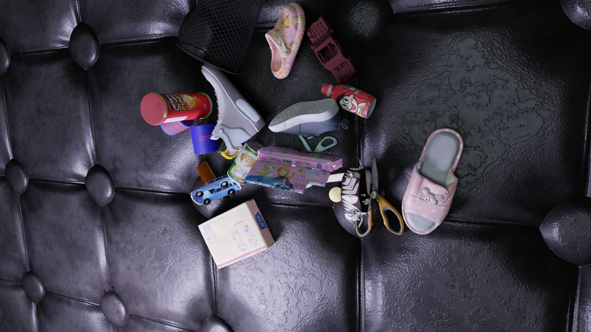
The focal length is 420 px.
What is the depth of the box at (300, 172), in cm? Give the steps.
Edge pixels: (257, 153), (342, 166)
True size across the view ≈ 22.6 cm
Size in the image = sqrt((342 - 257)^2 + (166 - 153)^2) = 86 px
Depth = focal length * true size / size in the image = 420 * 22.6 / 86 = 110.4 cm
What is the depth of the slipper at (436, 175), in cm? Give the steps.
Edge pixels: (452, 129), (415, 233)
True size across the view ≈ 26.6 cm
Size in the image = sqrt((452 - 415)^2 + (233 - 129)^2) = 110 px
Depth = focal length * true size / size in the image = 420 * 26.6 / 110 = 101.6 cm
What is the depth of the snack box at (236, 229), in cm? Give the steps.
Edge pixels: (208, 248), (265, 221)
True size across the view ≈ 19.4 cm
Size in the image = sqrt((265 - 208)^2 + (248 - 221)^2) = 63 px
Depth = focal length * true size / size in the image = 420 * 19.4 / 63 = 129.3 cm
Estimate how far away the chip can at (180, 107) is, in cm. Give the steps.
Edge pixels: (140, 109), (212, 109)
True size across the view ≈ 20.7 cm
Size in the image = 212 - 140 = 72 px
Depth = focal length * true size / size in the image = 420 * 20.7 / 72 = 120.8 cm
